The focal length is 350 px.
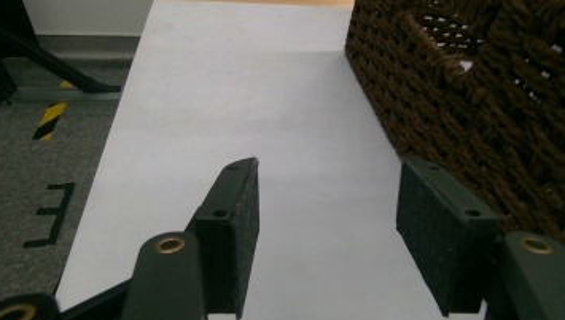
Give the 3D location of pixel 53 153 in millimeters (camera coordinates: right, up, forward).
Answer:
(-667, 18, 1022)

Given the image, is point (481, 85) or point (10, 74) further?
point (10, 74)

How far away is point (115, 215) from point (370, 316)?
0.141m

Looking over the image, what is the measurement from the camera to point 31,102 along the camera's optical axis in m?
1.177

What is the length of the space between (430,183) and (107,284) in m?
0.150

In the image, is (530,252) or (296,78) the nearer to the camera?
(530,252)

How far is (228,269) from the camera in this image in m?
0.074

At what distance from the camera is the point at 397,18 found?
231 mm

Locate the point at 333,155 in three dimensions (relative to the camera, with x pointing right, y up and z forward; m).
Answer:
(0.035, 0.003, 0.234)

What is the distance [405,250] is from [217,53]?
234mm

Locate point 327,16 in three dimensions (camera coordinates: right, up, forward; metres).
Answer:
(0.051, 0.163, 0.393)

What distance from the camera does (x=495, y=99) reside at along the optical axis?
0.493 feet

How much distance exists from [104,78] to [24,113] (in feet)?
0.978

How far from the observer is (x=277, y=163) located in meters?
0.226

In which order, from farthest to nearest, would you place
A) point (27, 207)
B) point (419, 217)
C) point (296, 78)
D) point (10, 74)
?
point (10, 74) → point (27, 207) → point (296, 78) → point (419, 217)

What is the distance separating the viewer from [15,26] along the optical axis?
109.6 cm

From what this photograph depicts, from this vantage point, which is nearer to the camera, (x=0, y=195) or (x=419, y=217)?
(x=419, y=217)

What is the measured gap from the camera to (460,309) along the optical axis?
7.4cm

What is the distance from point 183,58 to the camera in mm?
306

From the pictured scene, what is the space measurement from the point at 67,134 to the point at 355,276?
1156 mm

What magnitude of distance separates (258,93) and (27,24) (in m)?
1.196

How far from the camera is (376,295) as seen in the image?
16.6 centimetres

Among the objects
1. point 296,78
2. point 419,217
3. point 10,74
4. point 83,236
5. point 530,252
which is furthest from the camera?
point 10,74
